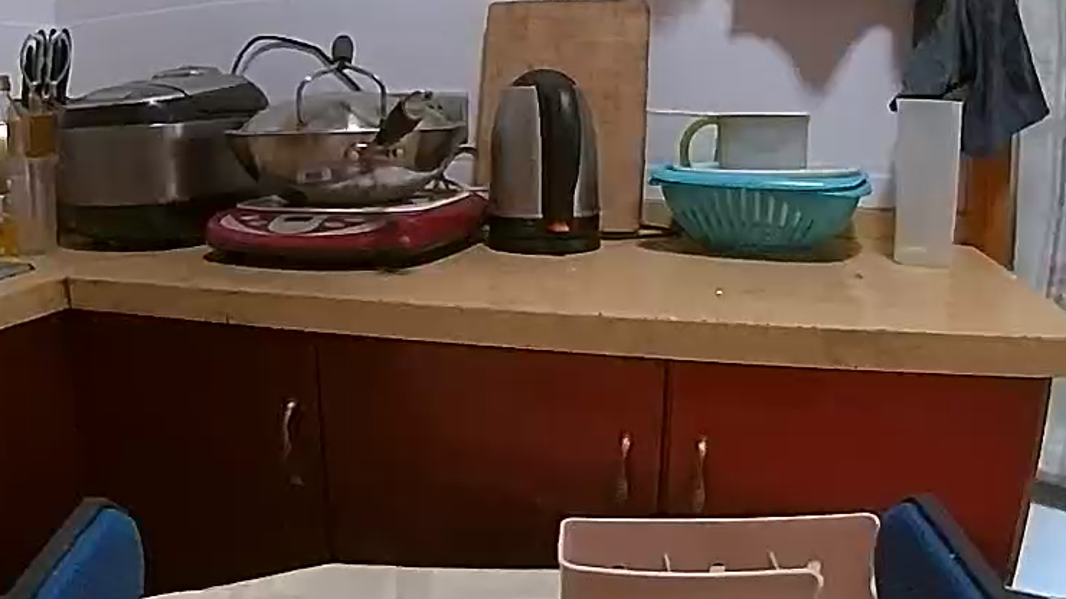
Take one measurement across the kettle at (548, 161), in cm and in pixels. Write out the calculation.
True span ≈ 13.7 cm
Opposite edges: (490, 161), (597, 161)
Apparent span = 597 - 490 = 107 px
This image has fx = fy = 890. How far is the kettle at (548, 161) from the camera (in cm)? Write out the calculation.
Distance = focal length × true span / apparent span = 890 × 13.7 / 107 = 114.0 cm
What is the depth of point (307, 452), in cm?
93.6
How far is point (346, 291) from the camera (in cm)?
90.8
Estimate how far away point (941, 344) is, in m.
0.72
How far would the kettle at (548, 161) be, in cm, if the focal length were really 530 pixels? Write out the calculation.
Distance = focal length × true span / apparent span = 530 × 13.7 / 107 = 67.9 cm
